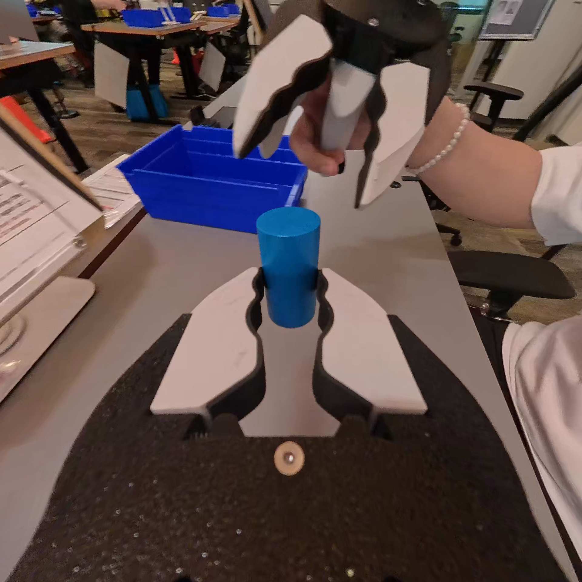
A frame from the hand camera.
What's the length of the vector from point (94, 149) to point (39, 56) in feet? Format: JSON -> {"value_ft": 3.8}
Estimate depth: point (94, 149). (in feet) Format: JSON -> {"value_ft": 7.7}
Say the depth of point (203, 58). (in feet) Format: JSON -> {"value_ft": 10.9}
